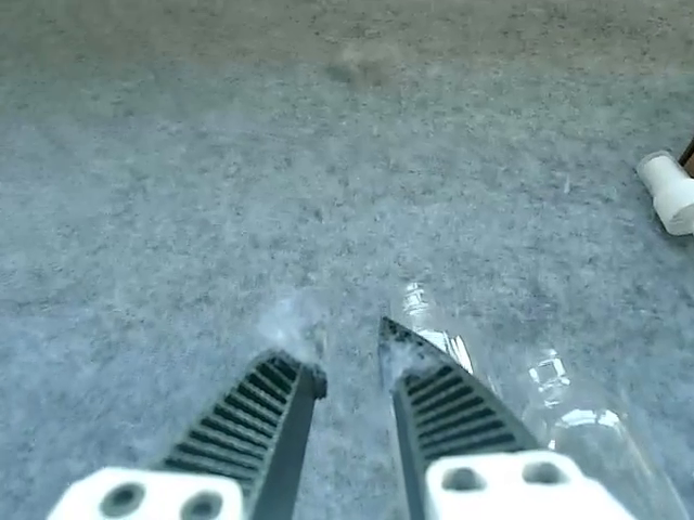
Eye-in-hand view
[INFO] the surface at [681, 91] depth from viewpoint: 12.3 inches
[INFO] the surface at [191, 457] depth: 3.5 inches
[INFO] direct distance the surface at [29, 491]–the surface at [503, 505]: 7.2 inches
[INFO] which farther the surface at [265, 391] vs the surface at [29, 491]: the surface at [29, 491]
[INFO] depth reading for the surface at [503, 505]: 2.8 inches
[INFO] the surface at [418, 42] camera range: 13.9 inches
